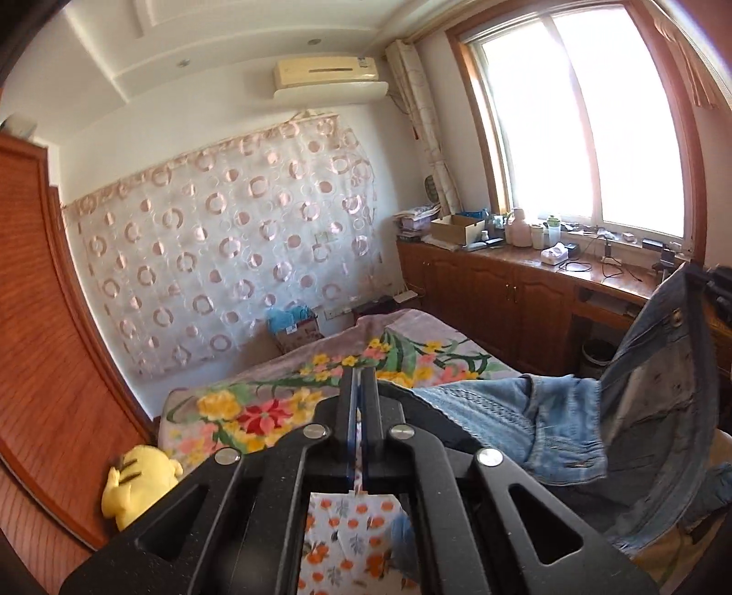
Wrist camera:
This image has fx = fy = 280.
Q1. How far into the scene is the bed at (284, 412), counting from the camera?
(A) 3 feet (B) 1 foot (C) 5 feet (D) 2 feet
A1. A

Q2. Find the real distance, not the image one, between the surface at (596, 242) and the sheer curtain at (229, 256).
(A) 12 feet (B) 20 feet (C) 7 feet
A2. C

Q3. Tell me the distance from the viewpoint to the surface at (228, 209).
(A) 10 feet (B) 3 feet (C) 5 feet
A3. C

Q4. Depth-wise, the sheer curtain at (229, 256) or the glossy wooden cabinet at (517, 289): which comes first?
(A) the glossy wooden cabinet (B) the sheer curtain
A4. A

